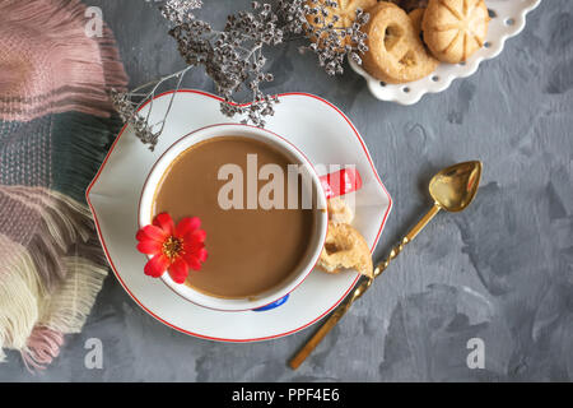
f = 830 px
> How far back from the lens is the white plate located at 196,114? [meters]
0.450 meters
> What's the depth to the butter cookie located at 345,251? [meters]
0.454 meters
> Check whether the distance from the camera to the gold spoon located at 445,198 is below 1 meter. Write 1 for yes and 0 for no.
1
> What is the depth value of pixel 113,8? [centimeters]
48.7 centimeters
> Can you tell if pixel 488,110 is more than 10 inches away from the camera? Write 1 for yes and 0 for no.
1
